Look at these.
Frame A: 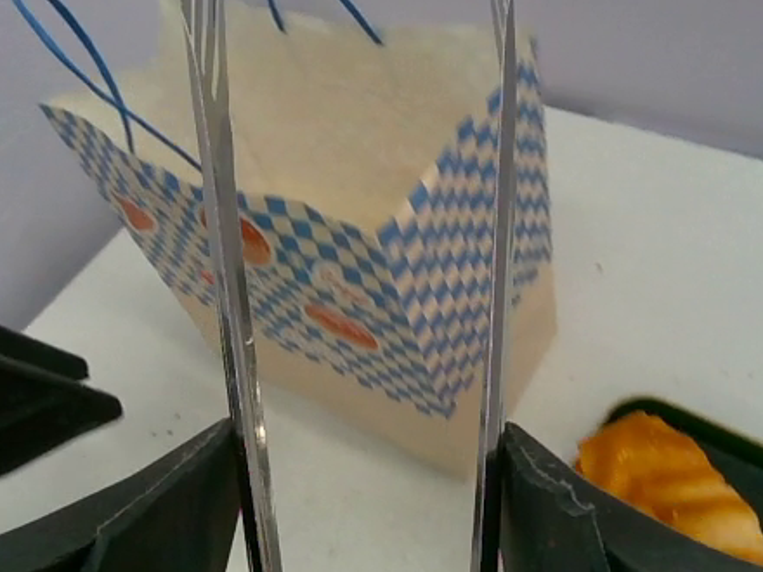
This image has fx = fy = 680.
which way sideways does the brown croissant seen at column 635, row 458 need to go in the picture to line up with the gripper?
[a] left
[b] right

[a] left

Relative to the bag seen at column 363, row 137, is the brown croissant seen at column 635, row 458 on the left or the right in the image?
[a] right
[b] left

[a] right

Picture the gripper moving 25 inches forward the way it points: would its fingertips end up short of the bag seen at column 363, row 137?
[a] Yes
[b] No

[b] No

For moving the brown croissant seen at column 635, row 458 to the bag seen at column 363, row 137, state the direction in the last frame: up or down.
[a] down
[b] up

[b] up

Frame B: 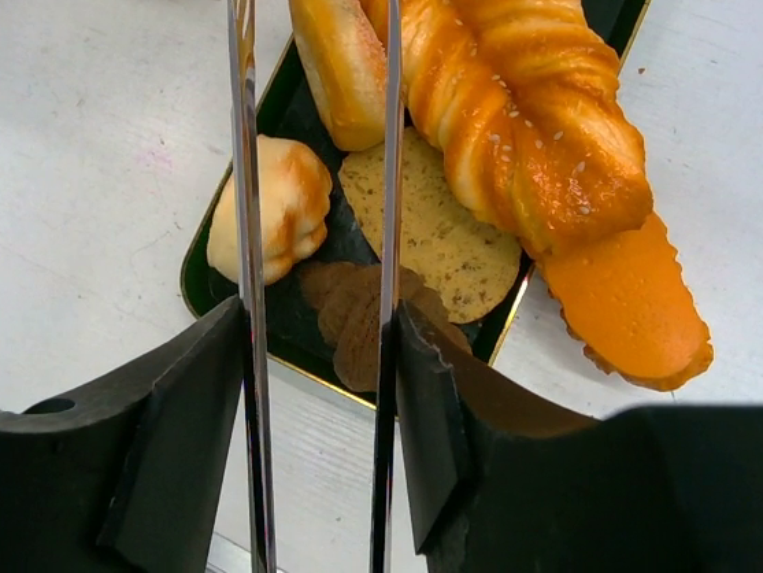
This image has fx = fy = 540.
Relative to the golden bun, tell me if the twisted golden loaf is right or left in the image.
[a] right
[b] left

[a] right

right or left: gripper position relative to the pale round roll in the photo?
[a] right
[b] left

[a] right

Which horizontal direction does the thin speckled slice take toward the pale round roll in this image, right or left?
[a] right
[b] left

[b] left

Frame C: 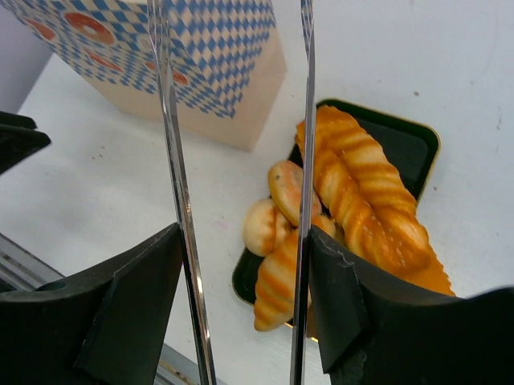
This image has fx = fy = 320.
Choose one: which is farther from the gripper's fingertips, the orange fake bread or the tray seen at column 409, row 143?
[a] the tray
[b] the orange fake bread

[a] the tray

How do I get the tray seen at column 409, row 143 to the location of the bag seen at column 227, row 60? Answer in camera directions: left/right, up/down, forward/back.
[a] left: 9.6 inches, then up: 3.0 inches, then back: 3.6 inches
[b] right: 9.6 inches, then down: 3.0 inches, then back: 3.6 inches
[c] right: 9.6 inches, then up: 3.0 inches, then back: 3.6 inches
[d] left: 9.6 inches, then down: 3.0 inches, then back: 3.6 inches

[a] left: 9.6 inches, then up: 3.0 inches, then back: 3.6 inches

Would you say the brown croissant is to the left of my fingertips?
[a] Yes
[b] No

[b] No

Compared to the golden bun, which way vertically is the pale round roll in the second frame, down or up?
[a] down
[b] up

[a] down

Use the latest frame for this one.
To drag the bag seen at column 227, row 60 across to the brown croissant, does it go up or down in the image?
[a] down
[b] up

[a] down

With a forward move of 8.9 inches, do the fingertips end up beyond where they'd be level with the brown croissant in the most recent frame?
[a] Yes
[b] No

[a] Yes

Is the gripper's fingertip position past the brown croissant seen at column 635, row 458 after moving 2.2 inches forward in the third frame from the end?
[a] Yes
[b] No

[b] No

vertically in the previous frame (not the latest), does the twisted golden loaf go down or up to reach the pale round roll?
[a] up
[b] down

[b] down

